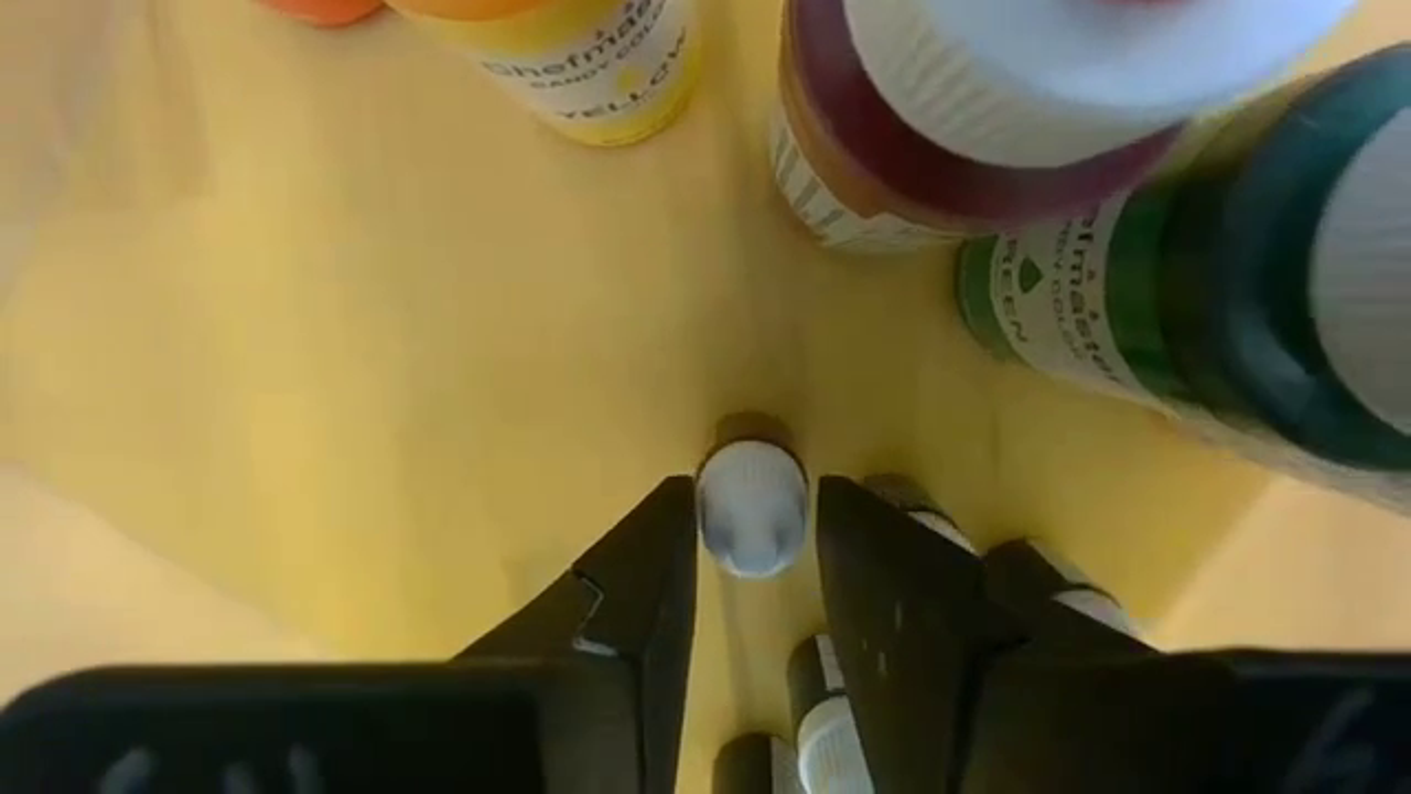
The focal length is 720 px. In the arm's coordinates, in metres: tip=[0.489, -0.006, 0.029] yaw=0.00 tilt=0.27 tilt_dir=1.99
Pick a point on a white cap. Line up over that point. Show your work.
White cap: at (752, 484)
Spot straight below the gripper: (771, 519)
Error right in the image ≈ -0.002 m
Error up in the image ≈ 0.007 m
Image right, in the arm's axes = (cos(yaw), sin(yaw)) = (cos(0.00), sin(0.00)) = (1.000, 0.000)
Image up, in the arm's axes = (-sin(yaw), cos(yaw)) = (0.000, 1.000)
Move = error right × image right + error up × image up = -0.002 × (1.000, 0.000) + 0.007 × (0.000, 1.000) = (-0.002, 0.007) m
Goal = tip + move = (0.489, -0.006) + (-0.002, 0.007) = (0.487, 0.001) m
Length of the move = √((-0.002)² + 0.007²) = 0.007 m
Lined up before moving (within 0.02 m)? 0.007 < 0.02, so yes
